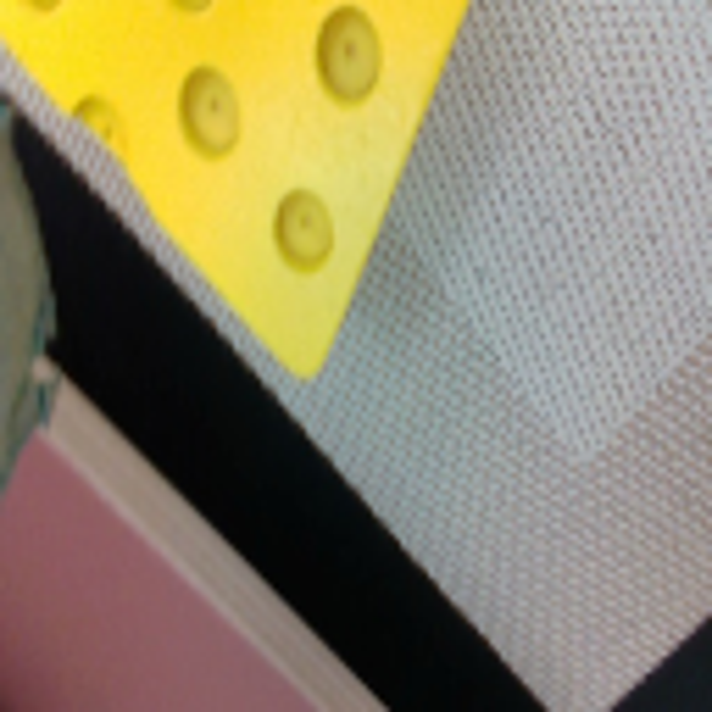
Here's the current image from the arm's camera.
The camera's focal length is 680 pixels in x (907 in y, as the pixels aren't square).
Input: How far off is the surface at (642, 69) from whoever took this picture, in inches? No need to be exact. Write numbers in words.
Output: Five inches.
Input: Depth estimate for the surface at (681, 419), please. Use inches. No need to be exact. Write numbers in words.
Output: Six inches.
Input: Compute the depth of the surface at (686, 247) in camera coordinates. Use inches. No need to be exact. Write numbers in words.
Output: Five inches.
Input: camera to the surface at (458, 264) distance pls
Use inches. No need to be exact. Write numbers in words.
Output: Five inches.
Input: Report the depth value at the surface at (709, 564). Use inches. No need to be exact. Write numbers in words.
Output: Six inches.
